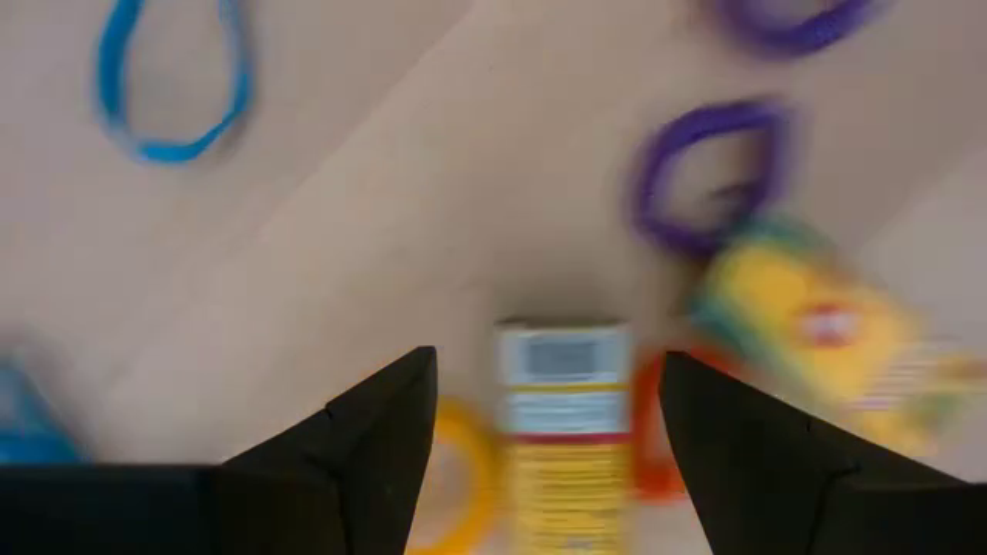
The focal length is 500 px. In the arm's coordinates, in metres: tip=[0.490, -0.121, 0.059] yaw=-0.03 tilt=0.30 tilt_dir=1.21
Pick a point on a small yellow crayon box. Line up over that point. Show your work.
Small yellow crayon box: pixel (563, 424)
Where the gripper would land: (522, 341)
Offset right in the image ≈ 0.013 m
Offset up in the image ≈ -0.025 m
Image right, in the arm's axes = (cos(yaw), sin(yaw)) = (cos(-0.03), sin(-0.03)) = (1.000, -0.030)
Image up, in the arm's axes = (-sin(yaw), cos(yaw)) = (0.030, 1.000)
Move = offset right × image right + offset up × image up = 0.013 × (1.000, -0.030) + (-0.025) × (0.030, 1.000) = (0.012, -0.025) m
Target = tip + move = (0.490, -0.121) + (0.012, -0.025) = (0.502, -0.146) m
Distance to move = √(0.012² + (-0.025)²) = 0.028 m
Lined up to begin with (within 0.02 m)? 0.028 ≥ 0.02, so no
